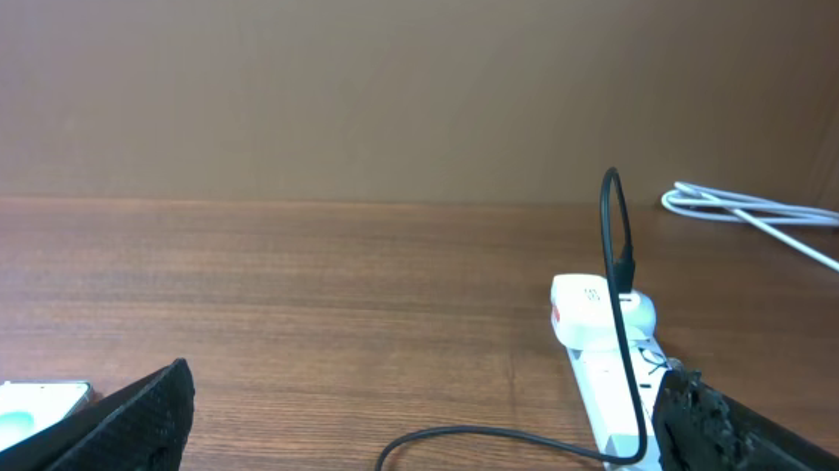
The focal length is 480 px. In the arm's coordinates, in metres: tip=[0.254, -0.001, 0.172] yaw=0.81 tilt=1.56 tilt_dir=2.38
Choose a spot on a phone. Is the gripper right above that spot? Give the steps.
Phone: at (16, 412)
Spot straight below the gripper: below the picture
Offset right in the picture ≈ -0.265 m
Offset up in the picture ≈ 0.154 m
Picture right, in the arm's axes = (cos(yaw), sin(yaw)) = (cos(0.81), sin(0.81)) = (0.689, 0.724)
Picture up, in the arm's axes = (-sin(yaw), cos(yaw)) = (-0.724, 0.689)
Move = offset right × picture right + offset up × picture up = -0.265 × (0.689, 0.724) + 0.154 × (-0.724, 0.689) = (-0.294, -0.086) m
Goal = tip + move = (0.254, -0.001) + (-0.294, -0.086) = (-0.040, -0.087) m
Length of the move = √((-0.294)² + (-0.086)²) = 0.306 m
Lined up (within 0.02 m)? 0.306 ≥ 0.02, so no
